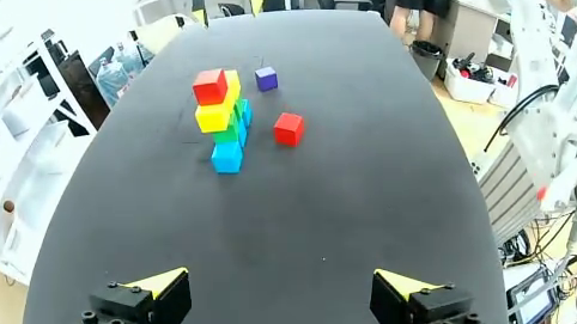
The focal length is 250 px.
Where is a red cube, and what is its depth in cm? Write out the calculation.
Pixel: (290, 124)
Endpoints: (286, 145), (291, 114)
Span in the image = √((291 − 286)² + (145 − 114)²) = 31 px
Physical span ≈ 4.3 cm
Distance from the camera = focal length × physical span ÷ span in the image = 250 × 4.3 ÷ 31 = 34.7 cm
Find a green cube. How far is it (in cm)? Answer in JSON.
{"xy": [229, 134], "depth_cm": 30.6}
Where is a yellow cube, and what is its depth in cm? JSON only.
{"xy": [213, 116], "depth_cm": 26.9}
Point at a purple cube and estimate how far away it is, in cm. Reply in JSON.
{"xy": [266, 79], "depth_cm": 41.2}
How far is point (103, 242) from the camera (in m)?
0.283
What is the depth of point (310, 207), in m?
0.287
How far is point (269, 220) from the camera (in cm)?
28.3
